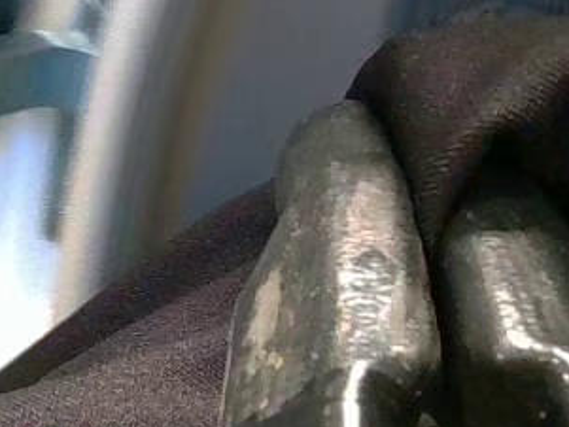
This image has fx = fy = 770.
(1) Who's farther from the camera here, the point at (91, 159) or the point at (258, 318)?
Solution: point at (91, 159)
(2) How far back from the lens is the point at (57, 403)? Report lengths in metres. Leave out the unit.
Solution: 0.091
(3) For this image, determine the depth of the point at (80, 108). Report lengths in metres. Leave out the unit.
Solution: 0.164
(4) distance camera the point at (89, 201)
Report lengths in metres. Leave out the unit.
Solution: 0.164
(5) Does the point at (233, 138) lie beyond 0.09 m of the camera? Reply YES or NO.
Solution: YES.
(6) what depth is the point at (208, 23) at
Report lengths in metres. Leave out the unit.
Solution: 0.151
